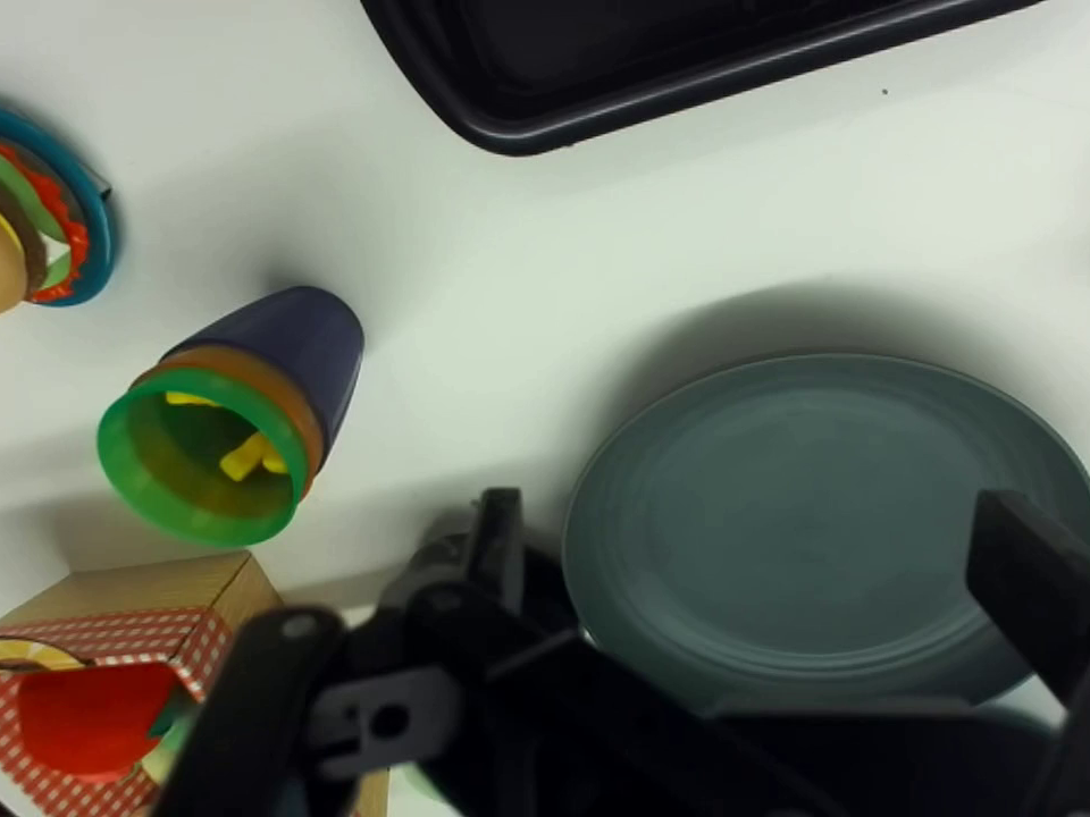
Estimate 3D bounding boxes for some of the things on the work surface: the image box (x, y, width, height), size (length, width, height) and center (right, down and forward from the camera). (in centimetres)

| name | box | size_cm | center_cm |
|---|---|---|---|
| purple plastic cup | [165, 286, 199, 183] | [7.1, 2.6, 7.0] | [-10.6, -3.4, 37.6] |

